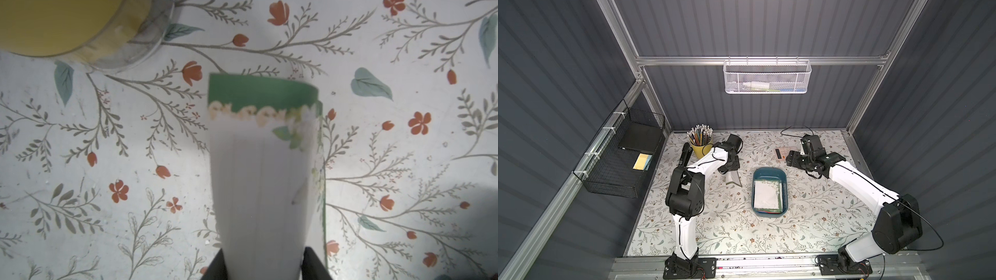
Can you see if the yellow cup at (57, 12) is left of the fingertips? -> yes
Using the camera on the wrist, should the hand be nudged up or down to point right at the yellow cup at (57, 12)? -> up
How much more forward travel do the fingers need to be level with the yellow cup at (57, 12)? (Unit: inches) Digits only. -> 1.3
